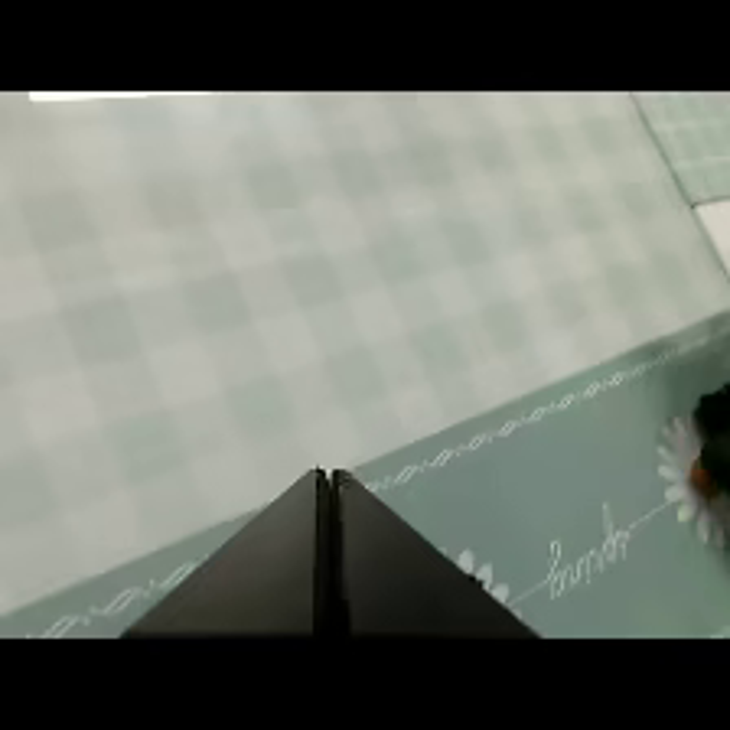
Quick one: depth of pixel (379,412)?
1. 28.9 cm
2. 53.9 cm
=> 2
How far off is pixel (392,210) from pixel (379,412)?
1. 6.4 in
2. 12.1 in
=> 1
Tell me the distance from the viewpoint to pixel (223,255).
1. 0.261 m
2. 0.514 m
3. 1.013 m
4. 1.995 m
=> 2
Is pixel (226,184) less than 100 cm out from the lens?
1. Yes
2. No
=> 1
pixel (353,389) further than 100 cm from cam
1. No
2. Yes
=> 1
